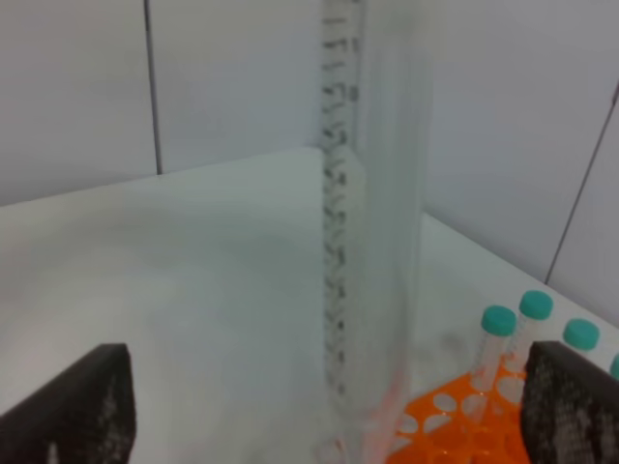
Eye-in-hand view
[request] What's the depth to the spot at (470, 154) (centimetres)?
[reply] 63.4 centimetres
[request] What's the range from the camera to the spot at (238, 425) (centimetres)?
[reply] 42.2 centimetres
[request] Please tell me the depth of the spot at (562, 429) as seen from the camera. In centimetres, please.
[reply] 10.0 centimetres
[request] Looking at this photo, is the spot at (307, 71) farther from the camera than the spot at (32, 436)? Yes or no?
[reply] yes
[request] whats closer to the camera the spot at (558, 102) or the spot at (176, 229)
[reply] the spot at (558, 102)
[request] Report the point-to-point distance between the spot at (32, 436) and the spot at (562, 429). In centimetres, please.
[reply] 8.4 centimetres
[request] Straight-line distance, the spot at (176, 229) to the spot at (470, 154) (centimetres)?
[reply] 32.8 centimetres
